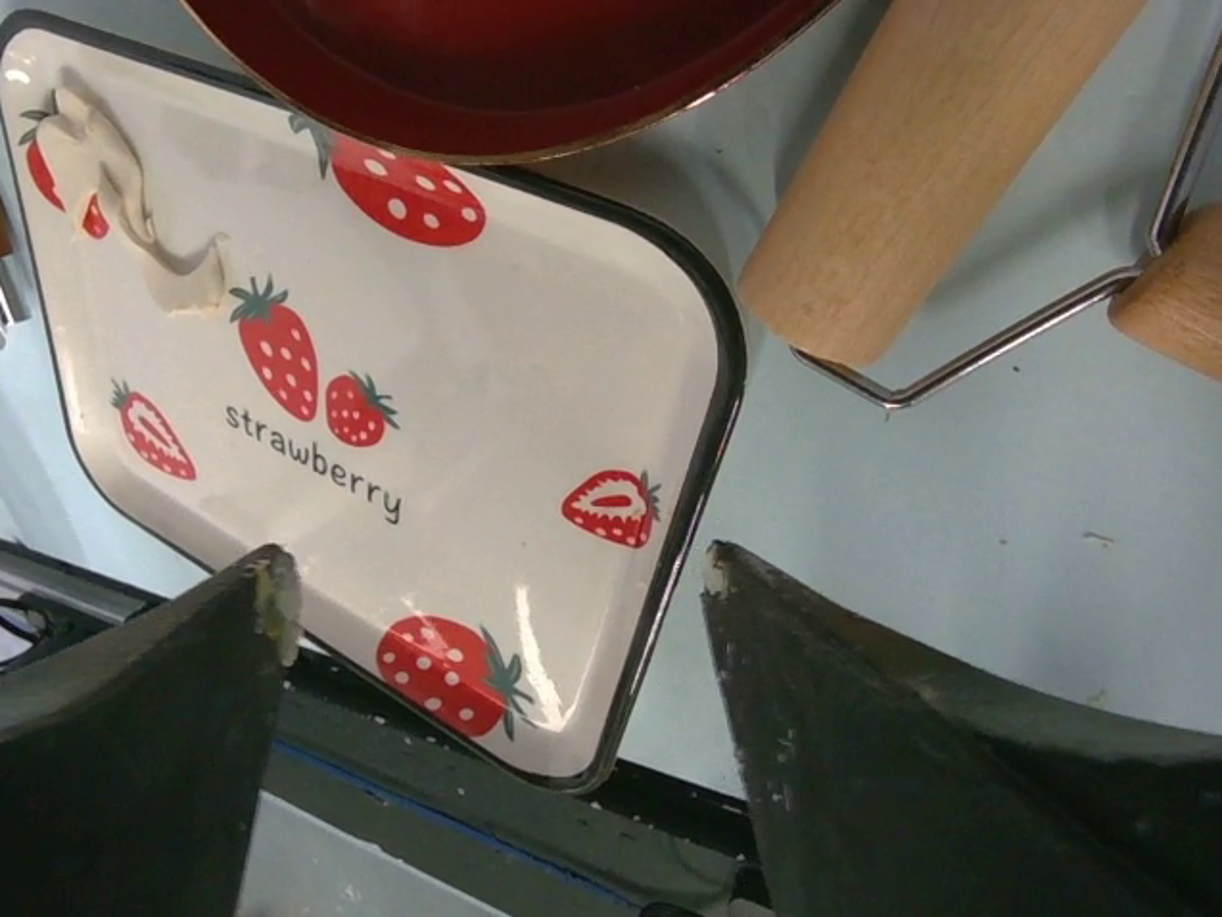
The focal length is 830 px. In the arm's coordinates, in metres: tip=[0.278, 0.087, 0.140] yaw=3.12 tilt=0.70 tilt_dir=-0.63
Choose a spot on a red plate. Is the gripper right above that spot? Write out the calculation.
Red plate: pixel (457, 77)
Going straight down, the gripper lands at: (726, 361)
Error right in the image ≈ -0.097 m
Error up in the image ≈ 0.068 m
Image right, in the arm's axes = (cos(yaw), sin(yaw)) = (cos(3.12), sin(3.12)) = (-1.000, 0.022)
Image up, in the arm's axes = (-sin(yaw), cos(yaw)) = (-0.022, -1.000)
Move = error right × image right + error up × image up = -0.097 × (-1.000, 0.022) + 0.068 × (-0.022, -1.000) = (0.096, -0.070) m
New position = tip + move = (0.278, 0.087) + (0.096, -0.070) = (0.374, 0.017) m
Distance to move = √(0.096² + (-0.070)²) = 0.119 m
Lined up (within 0.02 m)? 0.119 ≥ 0.02, so no
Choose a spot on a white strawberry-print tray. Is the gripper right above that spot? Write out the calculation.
White strawberry-print tray: pixel (401, 352)
Going straight down, the gripper lands at: (726, 361)
Error right in the image ≈ -0.130 m
Error up in the image ≈ -0.031 m
Image right, in the arm's axes = (cos(yaw), sin(yaw)) = (cos(3.12), sin(3.12)) = (-1.000, 0.022)
Image up, in the arm's axes = (-sin(yaw), cos(yaw)) = (-0.022, -1.000)
Move = error right × image right + error up × image up = -0.130 × (-1.000, 0.022) + (-0.031) × (-0.022, -1.000) = (0.131, 0.028) m
New position = tip + move = (0.278, 0.087) + (0.131, 0.028) = (0.409, 0.115) m
Distance to move = √(0.131² + 0.028²) = 0.134 m
Lined up (within 0.02 m)? 0.134 ≥ 0.02, so no
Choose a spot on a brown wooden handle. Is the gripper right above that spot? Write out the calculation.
Brown wooden handle: pixel (977, 64)
Going straight down, the gripper lands at: (726, 361)
Error right in the image ≈ 0.046 m
Error up in the image ≈ 0.078 m
Image right, in the arm's axes = (cos(yaw), sin(yaw)) = (cos(3.12), sin(3.12)) = (-1.000, 0.022)
Image up, in the arm's axes = (-sin(yaw), cos(yaw)) = (-0.022, -1.000)
Move = error right × image right + error up × image up = 0.046 × (-1.000, 0.022) + 0.078 × (-0.022, -1.000) = (-0.048, -0.077) m
New position = tip + move = (0.278, 0.087) + (-0.048, -0.077) = (0.230, 0.010) m
Distance to move = √((-0.048)² + (-0.077)²) = 0.091 m
Lined up (within 0.02 m)? 0.091 ≥ 0.02, so no
